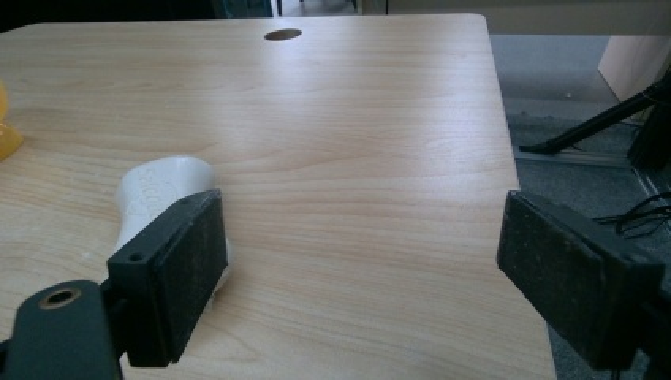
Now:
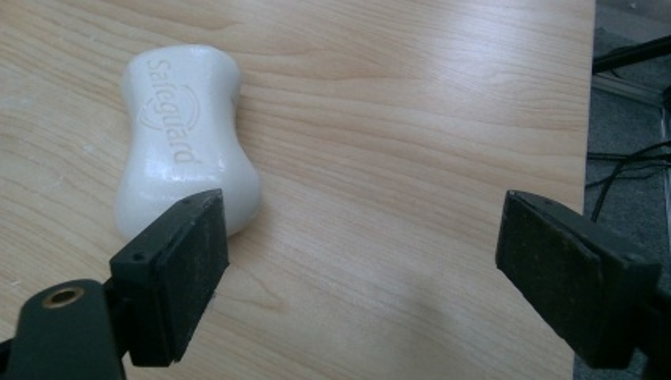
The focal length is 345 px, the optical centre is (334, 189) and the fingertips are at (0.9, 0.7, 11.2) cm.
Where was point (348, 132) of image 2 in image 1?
[311, 204]
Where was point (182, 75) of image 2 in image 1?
[164, 176]
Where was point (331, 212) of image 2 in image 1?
[301, 268]
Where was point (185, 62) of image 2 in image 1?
[167, 167]
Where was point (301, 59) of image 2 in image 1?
[267, 159]
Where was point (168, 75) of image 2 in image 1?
[153, 178]
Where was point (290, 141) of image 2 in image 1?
[261, 219]
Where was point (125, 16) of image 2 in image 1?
[125, 155]
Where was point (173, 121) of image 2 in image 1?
[155, 207]
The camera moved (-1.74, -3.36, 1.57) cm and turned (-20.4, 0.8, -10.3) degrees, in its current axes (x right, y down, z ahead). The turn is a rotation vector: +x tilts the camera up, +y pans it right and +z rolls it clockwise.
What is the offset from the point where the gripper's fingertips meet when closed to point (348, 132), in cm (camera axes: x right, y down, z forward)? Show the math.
In image 1: (311, 204)
Lens distortion: small
Corrected for the turn = (311, 204) rotated by (20.4, -0.8, 10.3) degrees = (314, 73)
Disparity in y = 73 − 132 = -59 px
Pixels from centre = 73 − 189 = -116 px
Depth = (focal length × move down − pixels from centre × move ahead) / disparity = (345 × (-3.36) − (-116) × 1.57) / (-59) = (-1159.2 − (-182.12)) / (-59) = -977.08 / (-59) = 16.6 cm
Right of the camera = (x − centre x) × depth / focal length = (348 − 334) × 16.6 / 345 = 0.7 cm
Down from the camera = (y − centre y) × depth / focal length = (132 − 189) × 16.6 / 345 = -2.7 cm
Offset = (right, down, depth) − fingertips = (0.7, -2.7, 16.6) − (0.9, 0.7, 11.2) = (-0.2, -3.4, 5.4) cm
Would closing now pinch that exact spot? no
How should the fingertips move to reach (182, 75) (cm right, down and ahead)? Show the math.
In image 1: (164, 176)
Lens distortion: small
Corrected for the turn = (164, 176) rotated by (20.4, -0.8, 10.3) degrees = (158, 10)
Disparity in y = 10 − 75 = -65 px
Pixels from centre = 10 − 189 = -179 px
Depth = (focal length × move down − pixels from centre × move ahead) / disparity = (345 × (-3.36) − (-179) × 1.57) / (-65) = (-1159.2 − (-281.03)) / (-65) = -878.17 / (-65) = 13.5 cm
Right of the camera = (x − centre x) × depth / focal length = (182 − 334) × 13.5 / 345 = -5.9 cm
Down from the camera = (y − centre y) × depth / focal length = (75 − 189) × 13.5 / 345 = -4.5 cm
Offset = (right, down, depth) − fingertips = (-5.9, -4.5, 13.5) − (0.9, 0.7, 11.2) = (-6.8, -5.2, 2.3) cm
Would closing now pinch that exact spot? no
